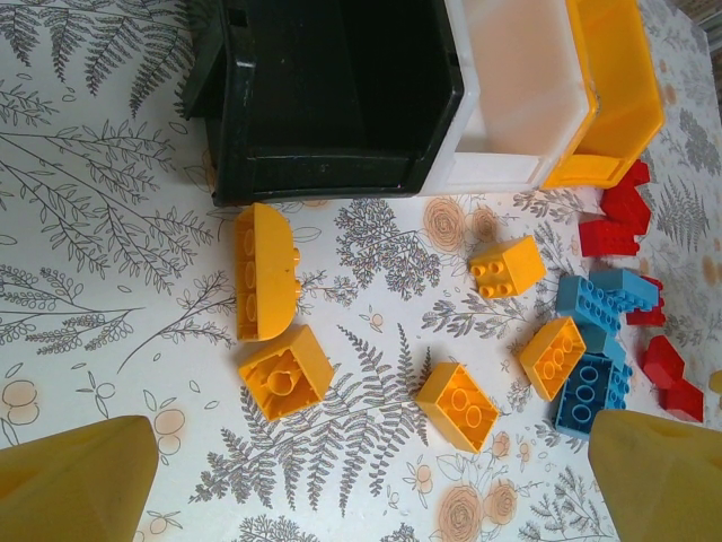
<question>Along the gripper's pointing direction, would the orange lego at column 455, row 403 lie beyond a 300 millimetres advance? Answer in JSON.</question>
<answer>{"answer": false}</answer>
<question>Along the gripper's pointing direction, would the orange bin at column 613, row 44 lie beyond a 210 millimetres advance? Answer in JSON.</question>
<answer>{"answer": true}</answer>
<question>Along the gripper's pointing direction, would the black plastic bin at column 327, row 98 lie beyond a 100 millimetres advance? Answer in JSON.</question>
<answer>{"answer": true}</answer>
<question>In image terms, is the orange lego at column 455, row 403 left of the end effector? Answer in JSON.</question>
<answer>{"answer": false}</answer>
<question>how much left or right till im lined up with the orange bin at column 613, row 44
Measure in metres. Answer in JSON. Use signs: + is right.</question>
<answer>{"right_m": 0.213}</answer>
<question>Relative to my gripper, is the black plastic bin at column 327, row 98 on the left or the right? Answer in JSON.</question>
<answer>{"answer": "left"}</answer>
